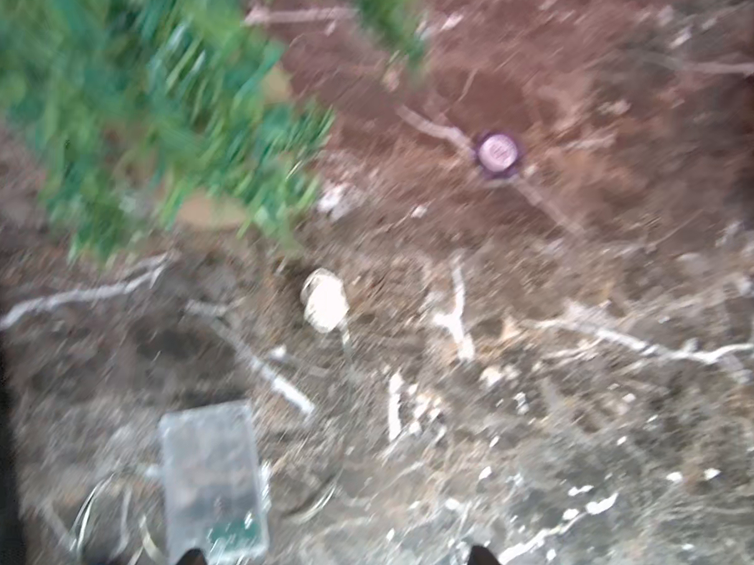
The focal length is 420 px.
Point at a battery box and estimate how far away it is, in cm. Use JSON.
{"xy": [213, 480], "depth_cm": 23.3}
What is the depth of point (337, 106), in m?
0.324
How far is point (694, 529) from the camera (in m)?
0.273
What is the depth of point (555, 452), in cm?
27.6
